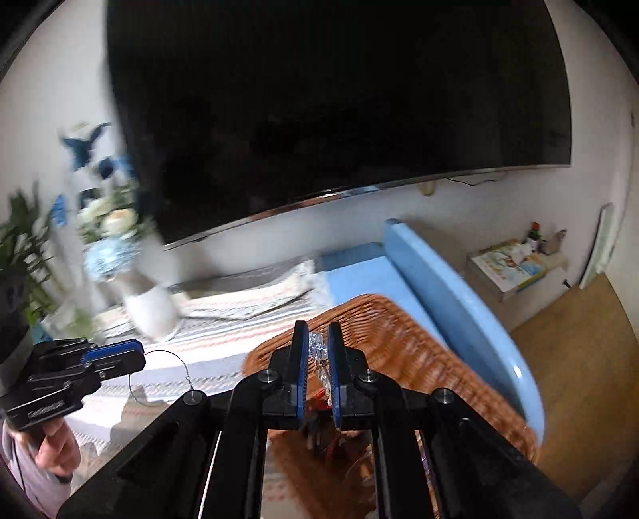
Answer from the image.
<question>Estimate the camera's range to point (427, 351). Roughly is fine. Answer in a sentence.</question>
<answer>Along the camera's viewing axis, point (427, 351) is 23 centimetres out.</answer>
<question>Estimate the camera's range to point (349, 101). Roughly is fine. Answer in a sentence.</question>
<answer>Along the camera's viewing axis, point (349, 101) is 26 centimetres out.</answer>
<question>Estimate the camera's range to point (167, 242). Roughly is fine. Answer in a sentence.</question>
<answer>Along the camera's viewing axis, point (167, 242) is 32 centimetres out.</answer>
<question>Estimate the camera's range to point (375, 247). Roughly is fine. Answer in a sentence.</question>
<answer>Along the camera's viewing axis, point (375, 247) is 49 centimetres out.</answer>
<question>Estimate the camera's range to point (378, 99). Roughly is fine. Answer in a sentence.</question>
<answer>Along the camera's viewing axis, point (378, 99) is 26 centimetres out.</answer>
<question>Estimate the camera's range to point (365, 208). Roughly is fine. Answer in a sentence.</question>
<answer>Along the camera's viewing axis, point (365, 208) is 45 centimetres out.</answer>
